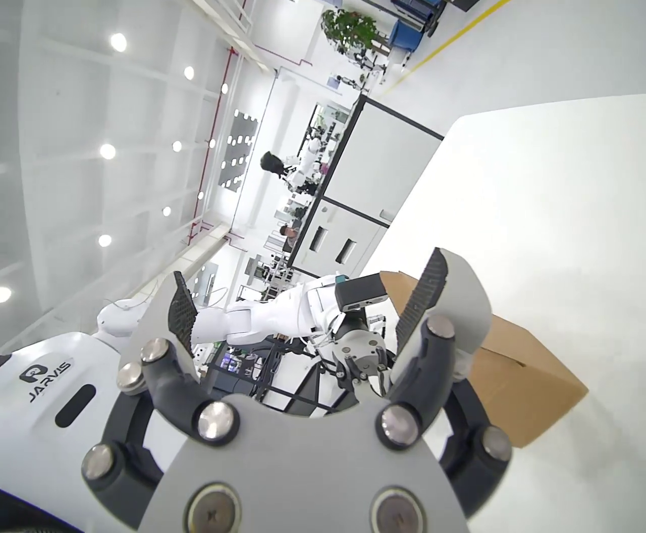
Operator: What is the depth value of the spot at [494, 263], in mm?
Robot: 315
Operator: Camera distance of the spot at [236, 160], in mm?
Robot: 6554
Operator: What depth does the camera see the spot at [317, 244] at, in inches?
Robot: 41.4
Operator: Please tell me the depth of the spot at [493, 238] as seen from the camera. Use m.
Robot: 0.333
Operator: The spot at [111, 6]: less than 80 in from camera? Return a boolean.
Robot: false
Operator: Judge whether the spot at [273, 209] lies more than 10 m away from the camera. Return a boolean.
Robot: false
